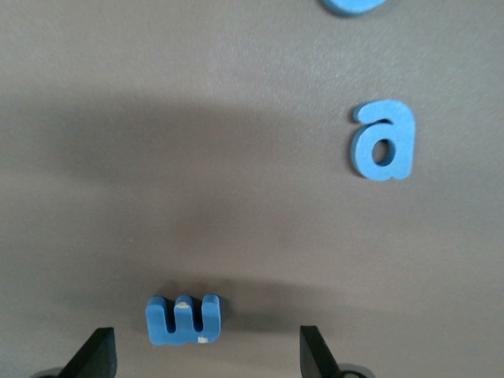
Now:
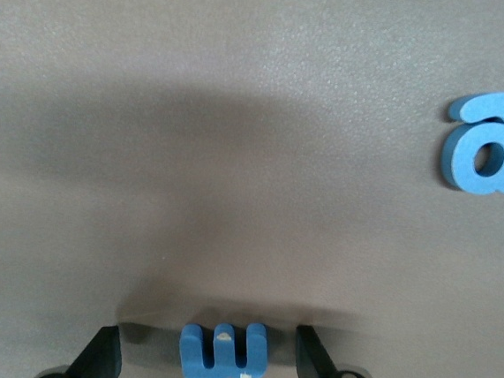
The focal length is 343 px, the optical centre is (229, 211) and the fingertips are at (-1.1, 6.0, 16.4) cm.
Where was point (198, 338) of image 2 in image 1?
[162, 307]
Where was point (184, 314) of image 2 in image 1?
[150, 287]
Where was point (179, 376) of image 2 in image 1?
[147, 341]
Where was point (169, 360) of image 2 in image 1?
[138, 327]
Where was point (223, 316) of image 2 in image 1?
[183, 288]
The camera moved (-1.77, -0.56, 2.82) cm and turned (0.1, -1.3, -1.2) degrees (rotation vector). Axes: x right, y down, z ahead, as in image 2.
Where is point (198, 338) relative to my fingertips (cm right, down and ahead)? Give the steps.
Same point in image 1: (162, 307)
Lens distortion: small
With the camera's turn undone = (162, 307) rotated by (-0.1, 1.3, 1.2) degrees = (168, 306)
Disparity in y = 306 - 338 = -32 px
Pixels from centre = 306 - 211 = 95 px
Depth = (focal length * move down - pixels from centre * move ahead) / disparity = (343 * (-0.56) - 95 * 2.82) / (-32) = (-192.08 - 267.9) / (-32) = -459.98 / (-32) = 14.4 cm
Right of the camera = (x - centre x) * depth / focal length = (198 - 229) * 14.4 / 343 = -1.3 cm
Down from the camera = (y - centre y) * depth / focal length = (338 - 211) * 14.4 / 343 = 5.3 cm
From the fingertips = (right, down, depth) - fingertips = (-1.3, 5.3, 14.4) - (-1.1, 6.0, 16.4) = (-0.2, -0.7, -2.0) cm
Between the fingers? yes
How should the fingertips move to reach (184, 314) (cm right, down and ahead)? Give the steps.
Same point in image 1: (150, 287)
Lens distortion: small
With the camera's turn undone = (150, 287) rotated by (-0.1, 1.3, 1.2) degrees = (157, 286)
Disparity in y = 286 - 314 = -28 px
Pixels from centre = 286 - 211 = 75 px
Depth = (focal length * move down - pixels from centre * move ahead) / disparity = (343 * (-0.56) - 75 * 2.82) / (-28) = (-192.08 - 211.5) / (-28) = -403.58 / (-28) = 14.4 cm
Right of the camera = (x - centre x) * depth / focal length = (184 - 229) * 14.4 / 343 = -1.9 cm
Down from the camera = (y - centre y) * depth / focal length = (314 - 211) * 14.4 / 343 = 4.3 cm
From the fingertips = (right, down, depth) - fingertips = (-1.9, 4.3, 14.4) - (-1.1, 6.0, 16.4) = (-0.8, -1.7, -2.0) cm
Between the fingers? no
